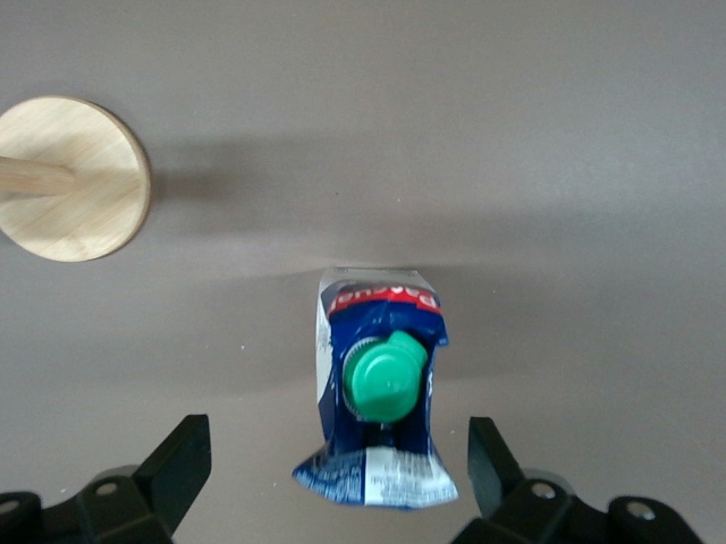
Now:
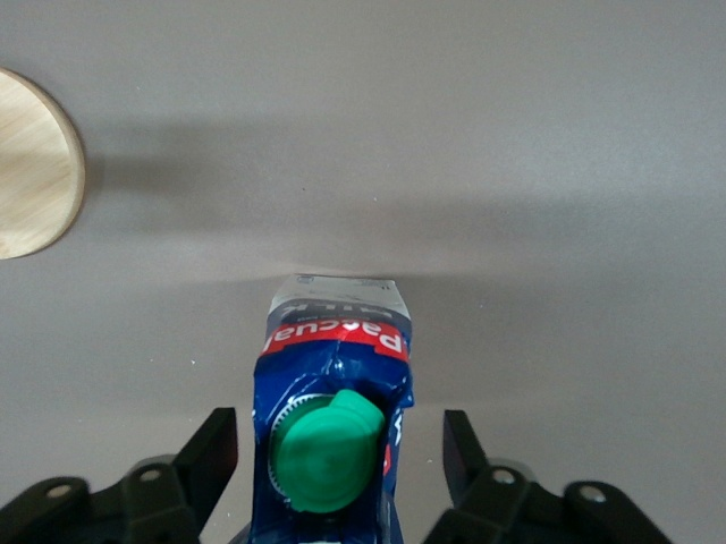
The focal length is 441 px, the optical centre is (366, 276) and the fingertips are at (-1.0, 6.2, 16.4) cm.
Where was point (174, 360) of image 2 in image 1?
[226, 346]
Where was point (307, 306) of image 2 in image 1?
[356, 282]
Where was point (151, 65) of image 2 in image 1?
[205, 92]
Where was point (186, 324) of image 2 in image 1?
[236, 314]
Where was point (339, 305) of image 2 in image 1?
[381, 281]
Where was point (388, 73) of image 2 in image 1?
[407, 90]
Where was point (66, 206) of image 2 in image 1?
[135, 214]
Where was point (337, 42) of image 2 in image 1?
[362, 66]
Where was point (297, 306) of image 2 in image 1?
[348, 282]
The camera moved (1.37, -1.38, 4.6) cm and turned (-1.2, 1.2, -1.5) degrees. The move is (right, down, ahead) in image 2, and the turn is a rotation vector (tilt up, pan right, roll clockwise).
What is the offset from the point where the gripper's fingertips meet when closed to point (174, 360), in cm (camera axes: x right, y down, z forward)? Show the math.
Same point in image 1: (226, 346)
Lens distortion: small
Without the rotation = (226, 346) rotated by (1.2, -1.2, 1.5) degrees = (215, 333)
Parallax in x = 215 − 174 = 41 px
Pixels from centre = 215 − 366 = -151 px
Depth = (focal length × move right − pixels from centre × move ahead) / parallax = (441 × 1.37 − (-151) × 4.6) / 41 = (604.17 − (-694.6)) / 41 = 1298.77 / 41 = 31.7 cm
Right of the camera = (x − centre x) × depth / focal length = (174 − 366) × 31.7 / 441 = -13.8 cm
Down from the camera = (y − centre y) × depth / focal length = (360 − 276) × 31.7 / 441 = 6.0 cm
Offset = (right, down, depth) − fingertips = (-13.8, 6.0, 31.7) − (-1.0, 6.2, 16.4) = (-12.8, -0.2, 15.3) cm
Would the fingertips close on that exact spot? no
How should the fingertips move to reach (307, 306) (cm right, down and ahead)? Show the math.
Same point in image 1: (356, 282)
Lens distortion: small
Without the rotation = (356, 282) rotated by (1.2, -1.2, 1.5) degrees = (347, 272)
Parallax in x = 347 − 307 = 40 px
Pixels from centre = 347 − 366 = -19 px
Depth = (focal length × move right − pixels from centre × move ahead) / parallax = (441 × 1.37 − (-19) × 4.6) / 40 = (604.17 − (-87.4)) / 40 = 691.57 / 40 = 17.3 cm
Right of the camera = (x − centre x) × depth / focal length = (307 − 366) × 17.3 / 441 = -2.3 cm
Down from the camera = (y − centre y) × depth / focal length = (306 − 276) × 17.3 / 441 = 1.2 cm
Offset = (right, down, depth) − fingertips = (-2.3, 1.2, 17.3) − (-1.0, 6.2, 16.4) = (-1.3, -5.0, 0.9) cm
Would the fingertips close on that exact spot? no
